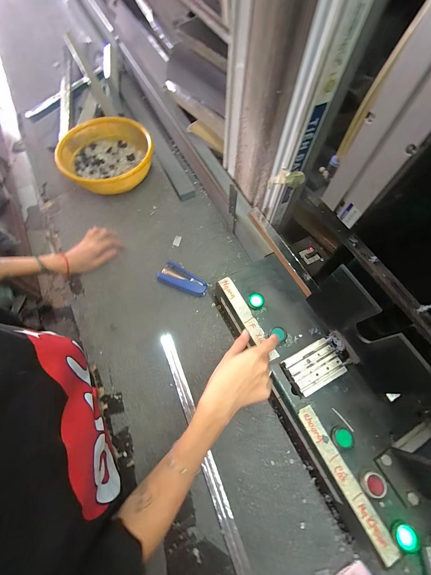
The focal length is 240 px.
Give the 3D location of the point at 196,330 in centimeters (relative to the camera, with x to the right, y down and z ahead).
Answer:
(-3.9, 9.0, 49.3)

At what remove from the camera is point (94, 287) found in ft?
1.702

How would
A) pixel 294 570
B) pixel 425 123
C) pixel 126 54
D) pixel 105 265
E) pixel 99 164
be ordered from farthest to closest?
pixel 126 54 > pixel 99 164 > pixel 105 265 > pixel 294 570 > pixel 425 123

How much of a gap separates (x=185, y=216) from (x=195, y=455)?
49.5 centimetres

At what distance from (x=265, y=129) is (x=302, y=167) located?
0.272 feet

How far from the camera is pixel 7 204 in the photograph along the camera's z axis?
1380 mm

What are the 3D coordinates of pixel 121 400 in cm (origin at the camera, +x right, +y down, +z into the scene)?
(-17.4, 21.0, 44.0)

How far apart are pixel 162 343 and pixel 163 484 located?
23.0 centimetres

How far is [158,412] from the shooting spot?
434 millimetres

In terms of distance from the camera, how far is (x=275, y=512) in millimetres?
373

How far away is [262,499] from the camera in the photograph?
378mm

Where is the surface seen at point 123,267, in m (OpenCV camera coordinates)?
(-0.208, -0.045, 0.533)

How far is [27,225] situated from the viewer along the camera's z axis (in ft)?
5.272

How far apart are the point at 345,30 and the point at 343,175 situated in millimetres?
127

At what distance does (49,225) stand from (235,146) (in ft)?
1.591

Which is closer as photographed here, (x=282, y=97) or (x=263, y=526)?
(x=282, y=97)

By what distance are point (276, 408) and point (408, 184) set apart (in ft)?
1.280

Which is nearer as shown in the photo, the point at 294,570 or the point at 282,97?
the point at 282,97

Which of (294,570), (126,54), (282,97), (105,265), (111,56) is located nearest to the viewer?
(282,97)

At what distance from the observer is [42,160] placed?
0.642 m

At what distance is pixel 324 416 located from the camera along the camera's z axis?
360mm

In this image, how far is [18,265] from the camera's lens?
1.464 feet

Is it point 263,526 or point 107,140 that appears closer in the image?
point 263,526
